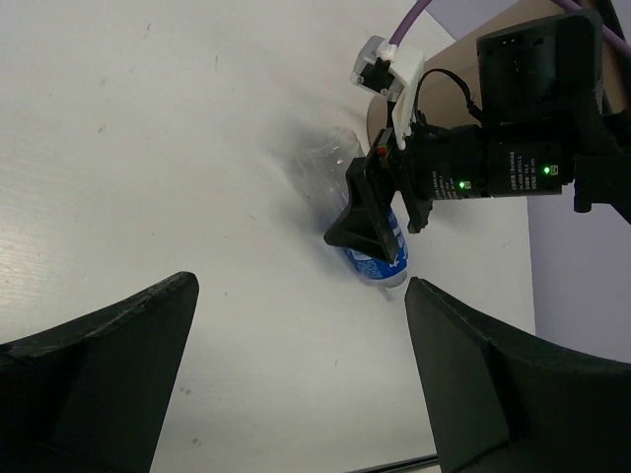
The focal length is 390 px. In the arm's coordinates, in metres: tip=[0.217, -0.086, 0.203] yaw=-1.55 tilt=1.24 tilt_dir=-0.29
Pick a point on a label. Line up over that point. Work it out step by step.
Label: at (376, 270)
Going straight down, the gripper lands at: (138, 307)
Gap right in the image: about 0.228 m
Gap up in the image: about 0.050 m
Image right, in the arm's axes = (cos(yaw), sin(yaw)) = (cos(-1.55), sin(-1.55)) = (0.021, -1.000)
Image up, in the arm's axes = (-sin(yaw), cos(yaw)) = (1.000, 0.021)
Move = gap right * image right + gap up * image up = 0.228 * (0.021, -1.000) + 0.050 * (1.000, 0.021) = (0.055, -0.227) m
New position = tip + move = (0.217, -0.086) + (0.055, -0.227) = (0.272, -0.313) m
Distance to move = sqrt(0.055^2 + (-0.227)^2) = 0.234 m
Lined up before moving (within 0.02 m)? 0.234 >= 0.02, so no
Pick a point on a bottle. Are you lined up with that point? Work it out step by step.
Bottle: at (322, 167)
Going straight down, the gripper lands at: (138, 307)
Gap right in the image: about 0.144 m
Gap up in the image: about 0.142 m
Image right, in the arm's axes = (cos(yaw), sin(yaw)) = (cos(-1.55), sin(-1.55)) = (0.021, -1.000)
Image up, in the arm's axes = (-sin(yaw), cos(yaw)) = (1.000, 0.021)
Move = gap right * image right + gap up * image up = 0.144 * (0.021, -1.000) + 0.142 * (1.000, 0.021) = (0.145, -0.141) m
New position = tip + move = (0.217, -0.086) + (0.145, -0.141) = (0.362, -0.227) m
Distance to move = sqrt(0.145^2 + (-0.141)^2) = 0.202 m
Lined up (within 0.02 m)? 0.202 >= 0.02, so no
